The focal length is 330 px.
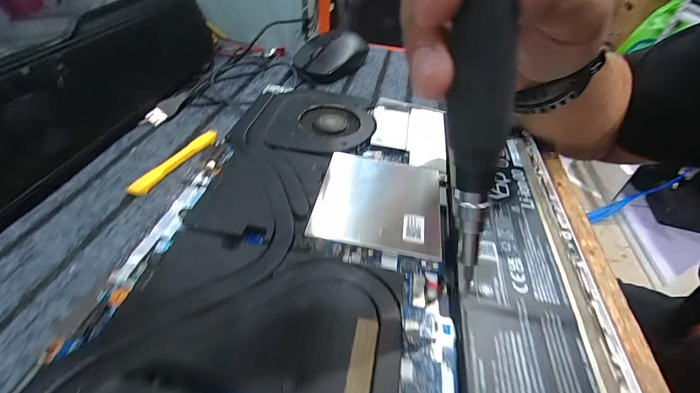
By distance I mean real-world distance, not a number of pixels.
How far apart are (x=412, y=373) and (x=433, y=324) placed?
25 mm

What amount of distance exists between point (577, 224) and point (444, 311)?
0.505 ft

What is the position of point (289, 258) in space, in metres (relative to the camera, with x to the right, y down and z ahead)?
(-0.031, 0.032, 0.166)

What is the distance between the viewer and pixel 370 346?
0.137 meters

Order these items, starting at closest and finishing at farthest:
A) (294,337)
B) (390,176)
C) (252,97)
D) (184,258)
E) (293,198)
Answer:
(294,337)
(184,258)
(293,198)
(390,176)
(252,97)

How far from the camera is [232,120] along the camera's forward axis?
297mm

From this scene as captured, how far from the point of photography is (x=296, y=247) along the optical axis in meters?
0.172

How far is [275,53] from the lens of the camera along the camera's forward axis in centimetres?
40.1

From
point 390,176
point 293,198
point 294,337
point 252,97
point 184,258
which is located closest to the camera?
point 294,337

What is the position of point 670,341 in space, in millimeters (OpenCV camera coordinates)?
(268, 122, 273)

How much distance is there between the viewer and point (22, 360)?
5.63 inches

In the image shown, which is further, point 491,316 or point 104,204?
point 104,204

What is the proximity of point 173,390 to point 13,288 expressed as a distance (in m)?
0.119

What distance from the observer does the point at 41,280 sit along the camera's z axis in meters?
0.171

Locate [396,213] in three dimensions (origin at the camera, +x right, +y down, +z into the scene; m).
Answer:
(0.028, 0.010, 0.197)

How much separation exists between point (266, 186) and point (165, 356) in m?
0.105

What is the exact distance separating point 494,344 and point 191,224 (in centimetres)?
16.3

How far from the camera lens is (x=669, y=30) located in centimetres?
127.5

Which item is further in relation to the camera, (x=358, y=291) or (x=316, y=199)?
(x=316, y=199)

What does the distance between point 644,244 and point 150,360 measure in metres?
1.667

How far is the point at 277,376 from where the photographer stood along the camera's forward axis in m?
0.128

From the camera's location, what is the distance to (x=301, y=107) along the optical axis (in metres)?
0.277

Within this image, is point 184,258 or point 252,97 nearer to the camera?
point 184,258
